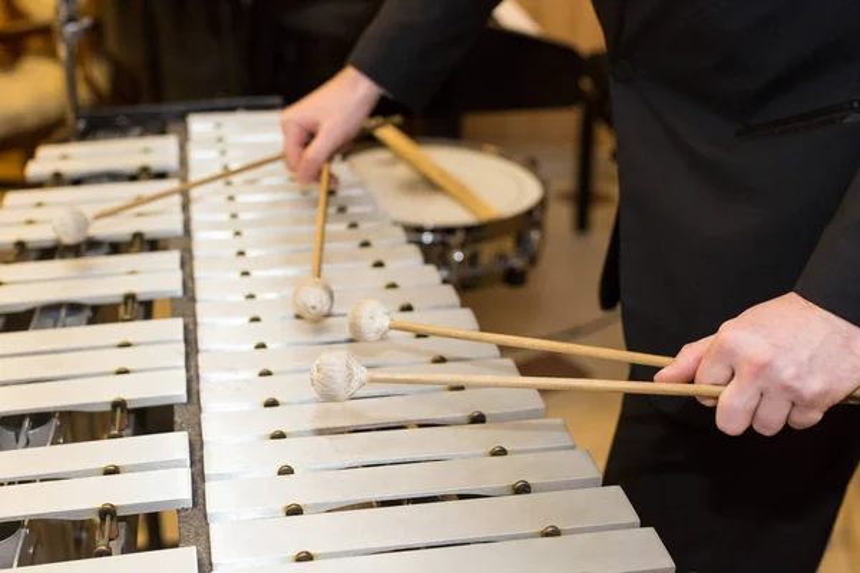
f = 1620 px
[INFO] the mallet near (x=381, y=323) → the percussion instrument near (x=453, y=221) length: 2.7 feet.
[INFO] the drum rim near (x=476, y=225) → the screw on bar near (x=105, y=530) length: 3.1 feet.
[INFO] the spot at (x=826, y=437) → the spot at (x=303, y=420) length: 1.6 feet.
[INFO] the spot at (x=819, y=108) → the spot at (x=122, y=472) length: 2.0 feet.
[INFO] larger camera distance the mallet near (x=381, y=323) or the drum rim near (x=476, y=225): The drum rim.
